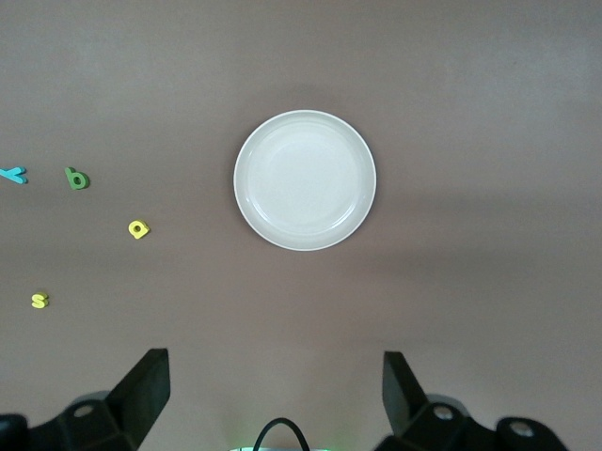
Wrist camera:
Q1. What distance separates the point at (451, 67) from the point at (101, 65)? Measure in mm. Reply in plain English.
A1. Between the point at (451, 67) and the point at (101, 65), the distance is 472 mm.

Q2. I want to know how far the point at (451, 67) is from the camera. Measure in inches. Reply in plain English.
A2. From the lens, the point at (451, 67) is about 19 in away.

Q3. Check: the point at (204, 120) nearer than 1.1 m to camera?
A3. yes

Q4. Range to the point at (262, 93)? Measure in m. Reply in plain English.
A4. In this image, the depth of the point at (262, 93) is roughly 0.50 m.

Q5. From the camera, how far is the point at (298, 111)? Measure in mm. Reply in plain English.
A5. The distance between the lens and the point at (298, 111) is 479 mm.

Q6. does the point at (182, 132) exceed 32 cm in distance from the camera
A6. yes

